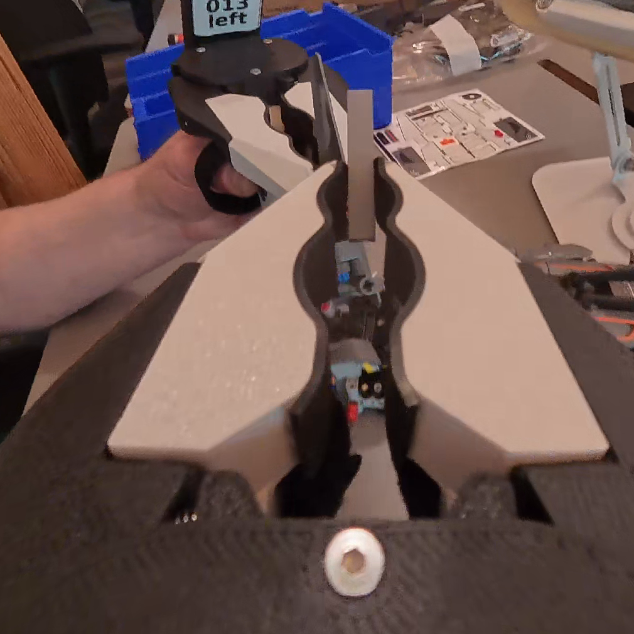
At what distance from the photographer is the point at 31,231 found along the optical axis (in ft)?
1.32

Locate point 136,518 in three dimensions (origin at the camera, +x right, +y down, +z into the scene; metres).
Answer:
(-0.020, 0.021, 0.064)

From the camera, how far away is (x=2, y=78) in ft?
2.23

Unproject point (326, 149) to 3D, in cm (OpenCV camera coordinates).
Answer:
(0.4, -7.2, 20.2)

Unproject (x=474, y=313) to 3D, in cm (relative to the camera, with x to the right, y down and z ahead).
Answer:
(2.6, -0.2, 8.3)

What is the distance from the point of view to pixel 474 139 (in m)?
0.51

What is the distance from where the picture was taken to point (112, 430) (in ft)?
0.24

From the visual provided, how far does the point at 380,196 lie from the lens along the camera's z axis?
120mm

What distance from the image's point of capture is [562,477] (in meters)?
0.06

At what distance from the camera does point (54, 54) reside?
885mm

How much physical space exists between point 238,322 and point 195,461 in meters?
0.02

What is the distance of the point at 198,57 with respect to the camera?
0.27 metres

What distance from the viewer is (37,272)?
0.41m
